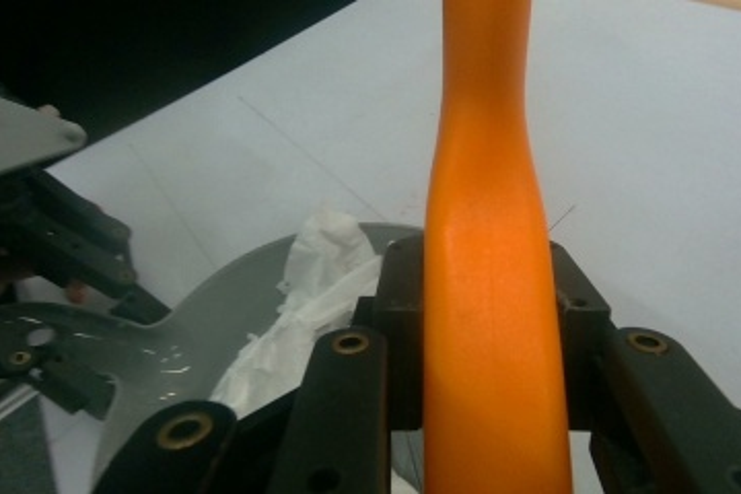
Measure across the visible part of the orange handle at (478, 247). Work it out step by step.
Physical size ≈ 2.3 cm
Endpoints: (425, 247), (548, 247)
Size in the image = 548 − 425 = 123 px
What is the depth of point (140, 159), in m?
0.344
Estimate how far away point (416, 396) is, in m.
0.079
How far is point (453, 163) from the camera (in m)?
0.090
